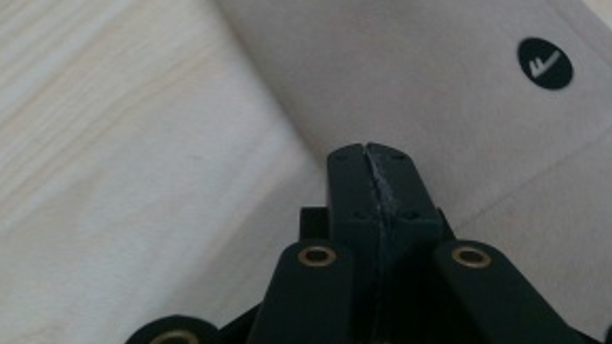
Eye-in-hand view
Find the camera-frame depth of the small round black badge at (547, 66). About 11.1 centimeters.
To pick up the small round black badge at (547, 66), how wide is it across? 1.6 centimeters, roughly.
